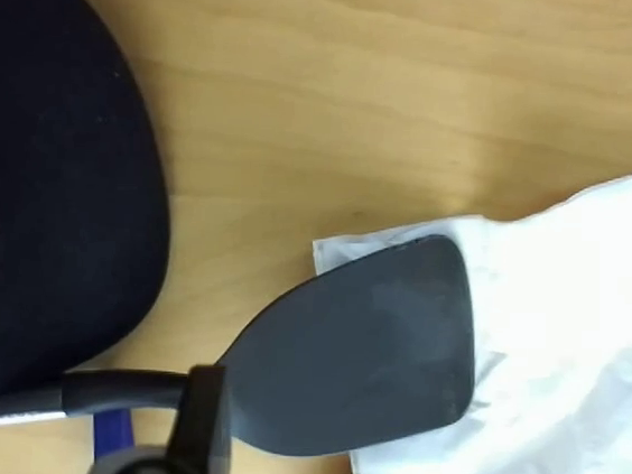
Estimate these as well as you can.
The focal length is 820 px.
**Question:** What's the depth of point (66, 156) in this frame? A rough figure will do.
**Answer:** 31 cm from the camera.

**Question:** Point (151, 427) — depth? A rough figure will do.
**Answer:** 38 cm from the camera.

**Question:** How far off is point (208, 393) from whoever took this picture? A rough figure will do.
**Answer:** Estimated at 14 cm.

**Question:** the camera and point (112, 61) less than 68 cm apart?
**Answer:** Yes.

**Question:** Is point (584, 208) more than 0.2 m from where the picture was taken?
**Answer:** Yes.

